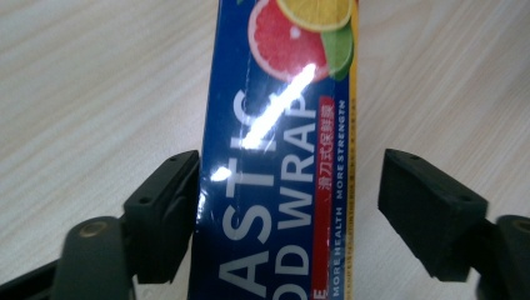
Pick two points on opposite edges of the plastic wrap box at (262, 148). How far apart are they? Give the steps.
Actual size ≈ 4.7 cm
Endpoints: (203, 143), (353, 157)
Size in pixels = √((353 - 203)² + (157 - 143)²) = 151 px
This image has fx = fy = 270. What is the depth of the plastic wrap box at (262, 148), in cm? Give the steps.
Depth = focal length · actual size / size in pixels = 270 · 4.7 / 151 = 8.4 cm
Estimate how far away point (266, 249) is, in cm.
7.7
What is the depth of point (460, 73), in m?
0.167
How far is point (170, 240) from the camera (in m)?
0.068
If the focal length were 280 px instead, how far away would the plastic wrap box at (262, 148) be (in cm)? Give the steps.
Depth = focal length · actual size / size in pixels = 280 · 4.7 / 151 = 8.7 cm
